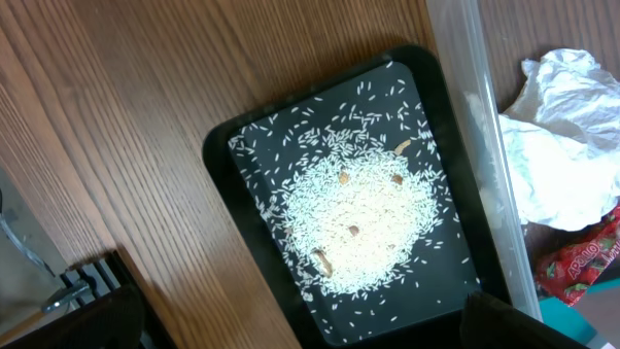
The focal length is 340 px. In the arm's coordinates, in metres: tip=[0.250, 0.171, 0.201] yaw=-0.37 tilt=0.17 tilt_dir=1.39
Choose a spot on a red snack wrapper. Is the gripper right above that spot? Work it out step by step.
Red snack wrapper: at (569, 269)
Spot straight below the gripper: (313, 153)
Offset right in the image ≈ 0.218 m
Offset up in the image ≈ -0.089 m
Image right, in the arm's axes = (cos(yaw), sin(yaw)) = (cos(-0.37), sin(-0.37)) = (0.932, -0.362)
Image up, in the arm's axes = (-sin(yaw), cos(yaw)) = (0.362, 0.932)
Move = offset right × image right + offset up × image up = 0.218 × (0.932, -0.362) + (-0.089) × (0.362, 0.932) = (0.171, -0.162) m
Goal = tip + move = (0.250, 0.171) + (0.171, -0.162) = (0.421, 0.009) m
Distance to move = √(0.171² + (-0.162)²) = 0.236 m
Lined up (within 0.02 m)? 0.236 ≥ 0.02, so no
